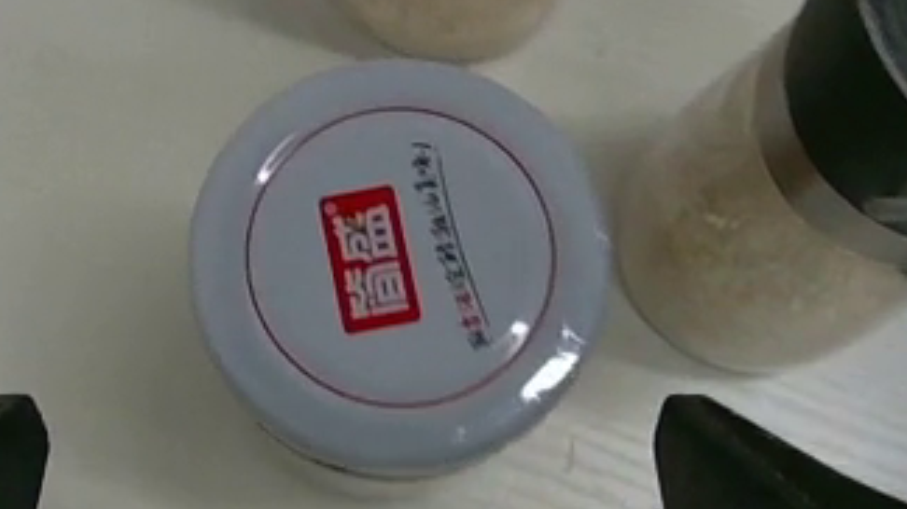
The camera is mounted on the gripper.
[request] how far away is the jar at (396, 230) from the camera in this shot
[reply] 15.6 centimetres.
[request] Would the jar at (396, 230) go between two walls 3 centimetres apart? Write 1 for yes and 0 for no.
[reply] 0
